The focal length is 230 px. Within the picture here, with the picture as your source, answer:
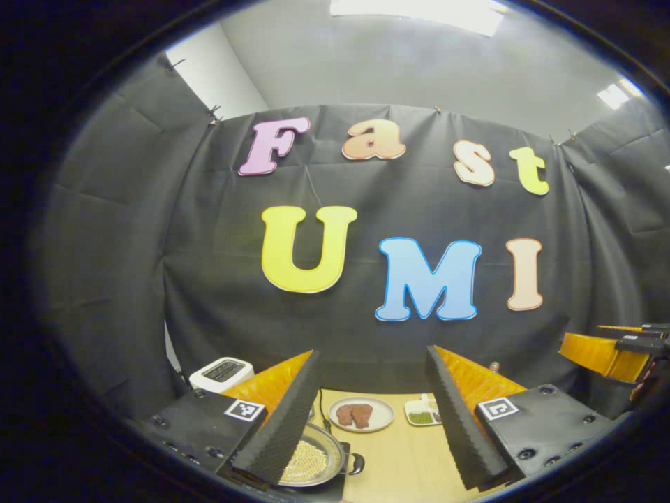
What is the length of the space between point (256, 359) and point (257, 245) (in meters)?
0.514

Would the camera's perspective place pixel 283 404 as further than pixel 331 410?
No

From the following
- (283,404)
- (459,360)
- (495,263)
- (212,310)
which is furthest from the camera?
(212,310)

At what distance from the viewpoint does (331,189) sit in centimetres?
80.8

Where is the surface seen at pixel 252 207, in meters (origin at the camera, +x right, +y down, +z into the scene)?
(-0.336, -0.195, 0.830)

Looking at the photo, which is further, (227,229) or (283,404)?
(227,229)

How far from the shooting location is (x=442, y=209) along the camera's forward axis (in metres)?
0.721

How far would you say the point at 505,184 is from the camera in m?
0.686

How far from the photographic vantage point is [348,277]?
29.19 inches

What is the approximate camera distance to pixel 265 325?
0.760 meters

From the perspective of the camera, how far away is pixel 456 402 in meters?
0.064

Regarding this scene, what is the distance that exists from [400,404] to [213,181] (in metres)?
1.275

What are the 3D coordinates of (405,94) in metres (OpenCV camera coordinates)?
(0.617, -1.803, 1.601)

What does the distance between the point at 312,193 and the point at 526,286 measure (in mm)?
928

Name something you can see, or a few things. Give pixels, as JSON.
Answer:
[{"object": "steel pot", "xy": [306, 463]}, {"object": "dark induction cooktop", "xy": [343, 446]}]

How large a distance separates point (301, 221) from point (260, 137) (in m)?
0.558

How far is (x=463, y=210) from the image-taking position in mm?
705

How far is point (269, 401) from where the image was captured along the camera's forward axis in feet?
0.263
